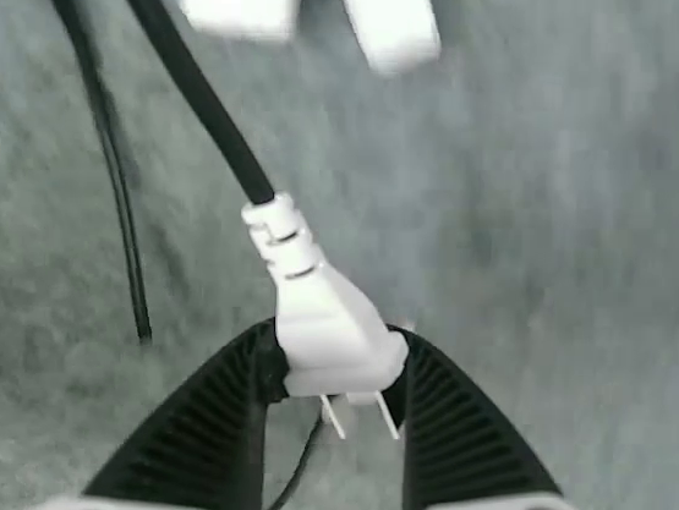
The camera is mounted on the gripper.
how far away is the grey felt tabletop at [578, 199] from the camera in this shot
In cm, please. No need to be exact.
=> The depth of the grey felt tabletop at [578, 199] is 21 centimeters.
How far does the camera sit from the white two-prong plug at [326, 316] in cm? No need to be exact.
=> The photo places the white two-prong plug at [326, 316] at a depth of 11 centimeters.
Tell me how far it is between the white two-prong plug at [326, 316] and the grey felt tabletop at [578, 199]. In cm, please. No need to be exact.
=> The segment joining the white two-prong plug at [326, 316] and the grey felt tabletop at [578, 199] has a length of 14 centimeters.
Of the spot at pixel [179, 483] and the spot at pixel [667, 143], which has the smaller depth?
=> In the comparison between the spot at pixel [179, 483] and the spot at pixel [667, 143], the closer to the camera is the spot at pixel [179, 483].
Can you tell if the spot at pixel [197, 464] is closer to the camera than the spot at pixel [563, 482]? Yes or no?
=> yes
